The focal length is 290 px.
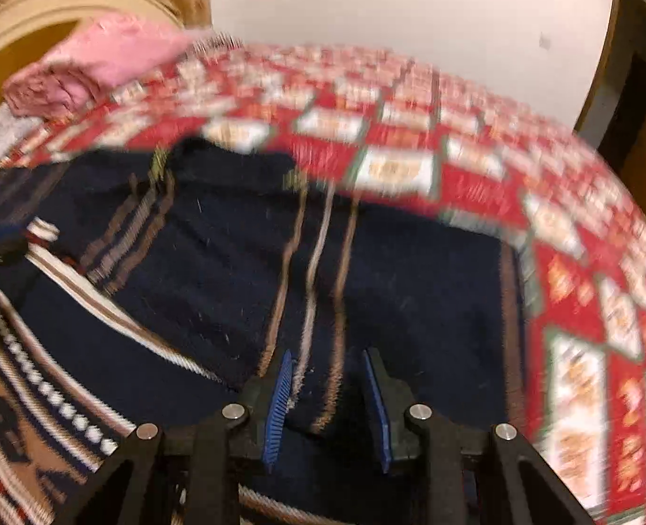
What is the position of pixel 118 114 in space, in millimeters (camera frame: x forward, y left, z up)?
(382, 371, 278)

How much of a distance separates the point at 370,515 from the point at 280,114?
42.4 cm

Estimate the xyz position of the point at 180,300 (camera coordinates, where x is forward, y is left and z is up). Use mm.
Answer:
(158, 85, -22)

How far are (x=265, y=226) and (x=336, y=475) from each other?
159 mm

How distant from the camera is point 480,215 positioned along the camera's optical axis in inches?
9.38

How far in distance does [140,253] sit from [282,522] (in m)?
0.19

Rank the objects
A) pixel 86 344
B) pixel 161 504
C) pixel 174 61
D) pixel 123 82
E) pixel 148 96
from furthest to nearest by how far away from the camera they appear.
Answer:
pixel 174 61 > pixel 123 82 > pixel 148 96 > pixel 86 344 > pixel 161 504

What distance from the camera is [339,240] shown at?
18.7 cm

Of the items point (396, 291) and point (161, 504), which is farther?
point (396, 291)

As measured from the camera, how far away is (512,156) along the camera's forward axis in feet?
1.17

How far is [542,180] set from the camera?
32.6 cm

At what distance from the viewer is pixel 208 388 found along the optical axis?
0.13 m

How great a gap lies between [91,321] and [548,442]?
0.999ft

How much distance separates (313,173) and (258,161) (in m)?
0.06

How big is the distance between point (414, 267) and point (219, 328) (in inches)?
4.64

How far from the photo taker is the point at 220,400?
0.411 ft

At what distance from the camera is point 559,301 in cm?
18.3

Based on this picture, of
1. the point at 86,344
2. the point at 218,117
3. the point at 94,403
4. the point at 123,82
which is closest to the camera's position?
the point at 94,403

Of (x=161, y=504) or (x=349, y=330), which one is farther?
(x=349, y=330)

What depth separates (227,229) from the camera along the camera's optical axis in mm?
195

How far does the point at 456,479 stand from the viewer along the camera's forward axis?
46 millimetres

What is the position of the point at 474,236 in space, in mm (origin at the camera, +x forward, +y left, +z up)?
(178, -103, 19)

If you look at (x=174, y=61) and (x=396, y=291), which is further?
(x=174, y=61)
